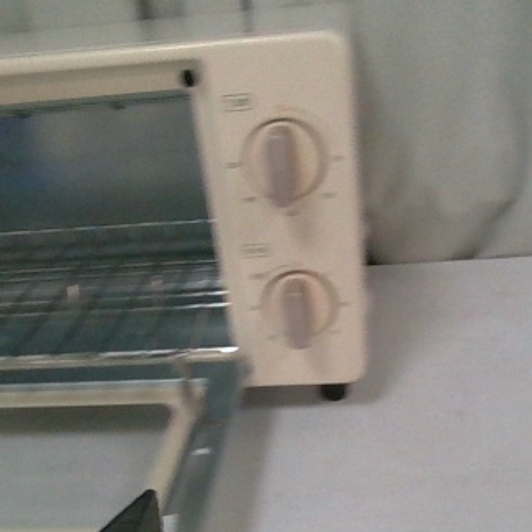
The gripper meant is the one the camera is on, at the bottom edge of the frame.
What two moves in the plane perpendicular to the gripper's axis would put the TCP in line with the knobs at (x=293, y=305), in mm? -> Shift 15 millimetres to the left and 67 millimetres down.
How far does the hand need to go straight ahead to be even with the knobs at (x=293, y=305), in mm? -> It's 215 millimetres.
